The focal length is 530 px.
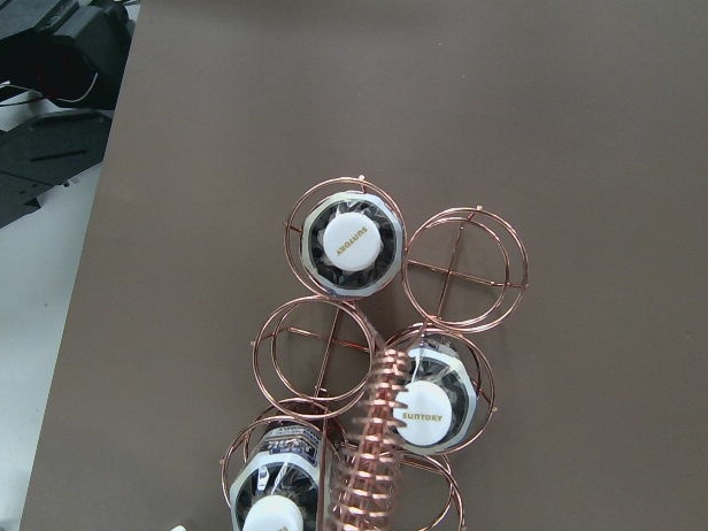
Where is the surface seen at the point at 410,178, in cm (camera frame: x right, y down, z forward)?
(5.2, -7.9, 48.8)

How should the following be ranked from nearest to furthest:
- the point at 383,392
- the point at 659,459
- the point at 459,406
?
the point at 383,392 → the point at 459,406 → the point at 659,459

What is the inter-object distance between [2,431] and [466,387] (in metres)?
0.567

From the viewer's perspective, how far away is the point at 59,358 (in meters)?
0.505

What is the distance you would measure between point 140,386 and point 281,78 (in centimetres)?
31.6

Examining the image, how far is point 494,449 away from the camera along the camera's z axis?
47.7cm

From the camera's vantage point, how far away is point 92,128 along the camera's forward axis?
0.507m

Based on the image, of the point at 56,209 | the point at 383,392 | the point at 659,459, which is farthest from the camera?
the point at 56,209

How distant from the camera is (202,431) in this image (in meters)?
0.496

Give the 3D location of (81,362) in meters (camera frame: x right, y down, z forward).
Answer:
(-0.257, 0.091, 0.504)

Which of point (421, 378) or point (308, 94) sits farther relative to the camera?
point (308, 94)

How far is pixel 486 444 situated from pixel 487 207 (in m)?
0.213

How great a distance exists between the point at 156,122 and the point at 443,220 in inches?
11.10

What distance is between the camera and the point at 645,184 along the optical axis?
0.474 meters

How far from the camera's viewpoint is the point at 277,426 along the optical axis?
0.373m

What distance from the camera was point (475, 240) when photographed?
0.483m

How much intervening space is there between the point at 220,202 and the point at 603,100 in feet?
1.183

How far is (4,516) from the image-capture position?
1.982 ft

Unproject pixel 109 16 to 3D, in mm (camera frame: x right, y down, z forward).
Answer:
(-237, -242, 522)

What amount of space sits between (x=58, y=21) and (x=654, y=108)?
53.6 centimetres

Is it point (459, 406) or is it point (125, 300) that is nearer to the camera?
point (459, 406)

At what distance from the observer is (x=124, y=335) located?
502 millimetres
